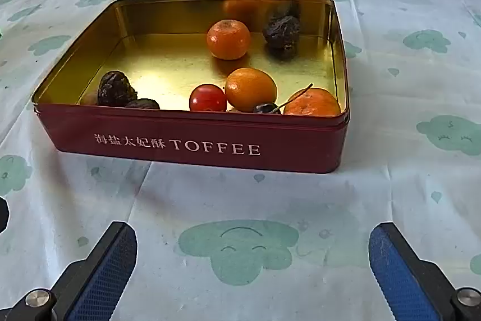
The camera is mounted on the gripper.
What's the orange mandarin at 228,39's width? Tell me briefly.
Answer: Somewhere near 0.043 m.
Which one's further back, the red tomato at 208,96 or the orange mandarin at 228,39? Answer in a sentence.
Answer: The orange mandarin lies farther out.
If I'm looking through this camera, how far away is the red toffee tin at 198,149? Answer in a sentence.
Answer: It's 0.231 m away.
